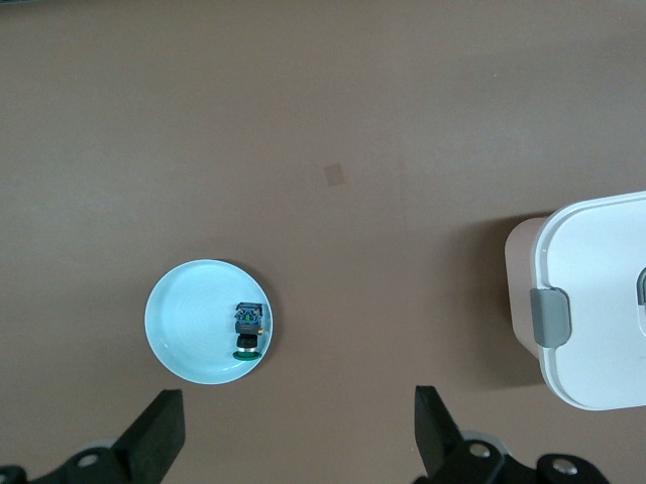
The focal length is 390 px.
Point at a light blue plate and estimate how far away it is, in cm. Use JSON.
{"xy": [182, 324], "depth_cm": 57.7}
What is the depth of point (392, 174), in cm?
55.9
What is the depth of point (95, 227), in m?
0.568
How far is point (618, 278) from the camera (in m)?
0.419
